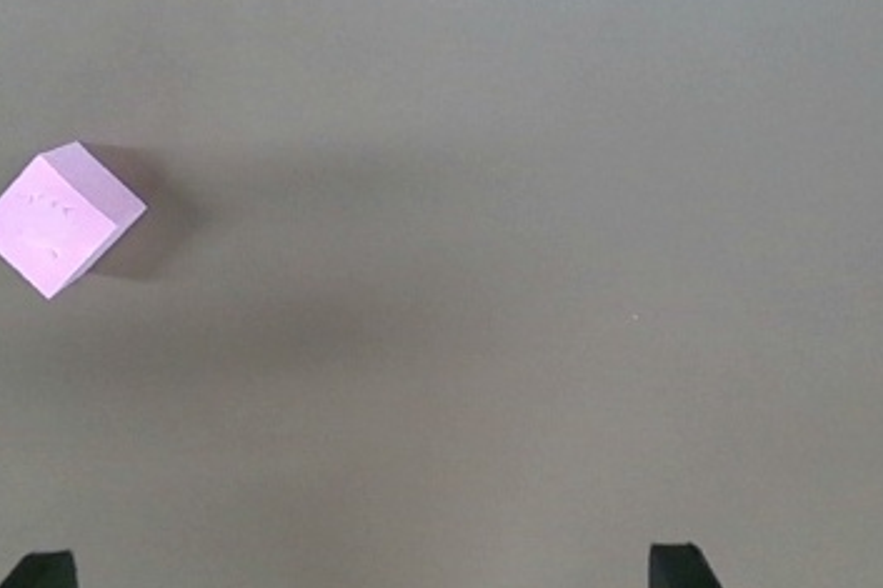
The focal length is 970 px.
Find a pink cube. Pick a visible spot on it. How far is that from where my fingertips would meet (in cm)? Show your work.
Where the fingertips would meet: pixel (365, 564), depth ≈ 16.4 cm
Pink cube: pixel (63, 213), depth ≈ 55.1 cm
Forward = object depth - fingertip depth = 55.1 - 16.4 = 38.7 cm
Right of the fingertips ≈ -19.7 cm
Down from the fingertips ≈ -5.8 cm
Distance = sqrt(forward^2 + right^2 + down^2) = sqrt(38.7^2 + (-19.7)^2 + (-5.8)^2) = 43.8 cm
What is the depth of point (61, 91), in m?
0.60
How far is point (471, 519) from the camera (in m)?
0.65
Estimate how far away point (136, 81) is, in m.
0.59
